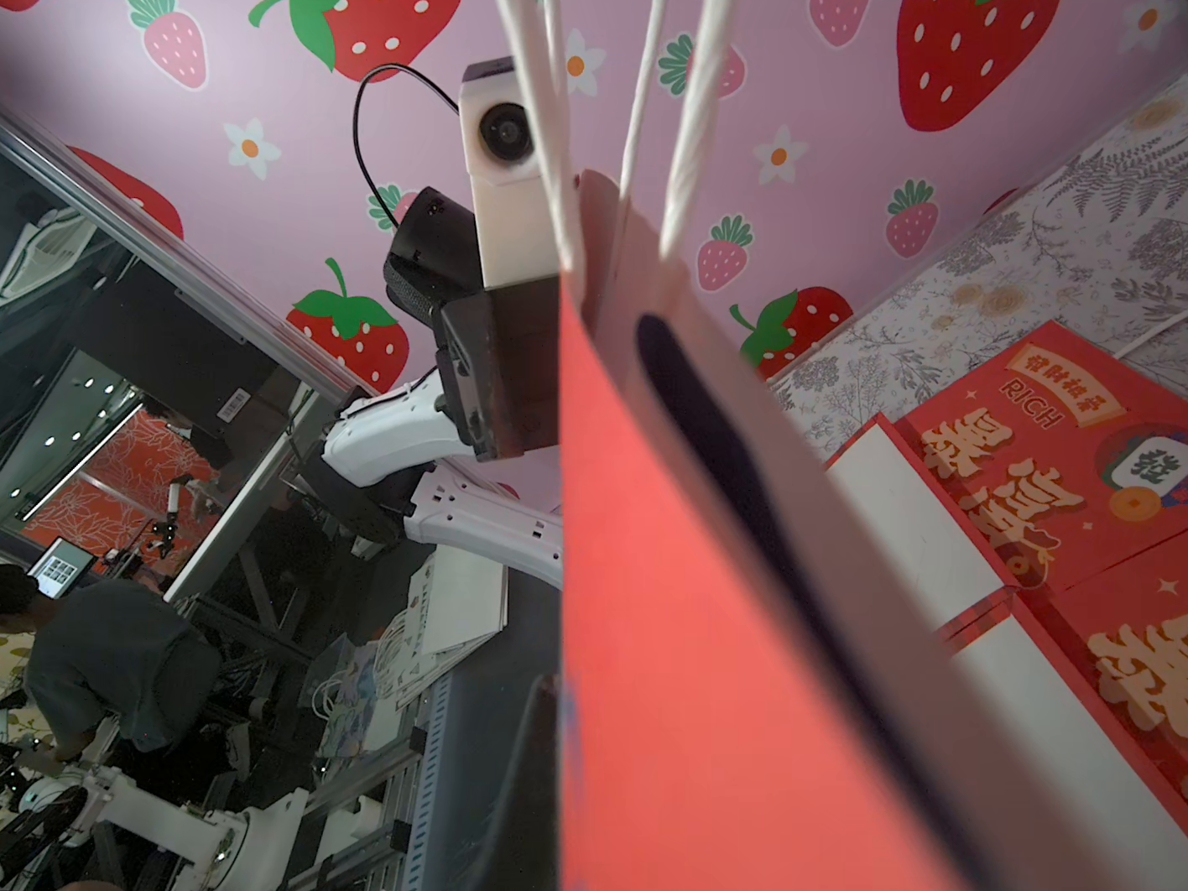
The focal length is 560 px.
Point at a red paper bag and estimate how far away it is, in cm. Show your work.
Position in the image: (1077, 459)
Endpoints: (1024, 338), (1158, 542)
Apparent size = sqrt((1158 - 1024)**2 + (542 - 338)**2) = 244 px
Actual size ~ 20.1 cm
Depth = focal length * actual size / apparent size = 560 * 20.1 / 244 = 46.1 cm
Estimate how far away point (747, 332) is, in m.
0.79
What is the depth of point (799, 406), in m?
0.70
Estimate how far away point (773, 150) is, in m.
0.67
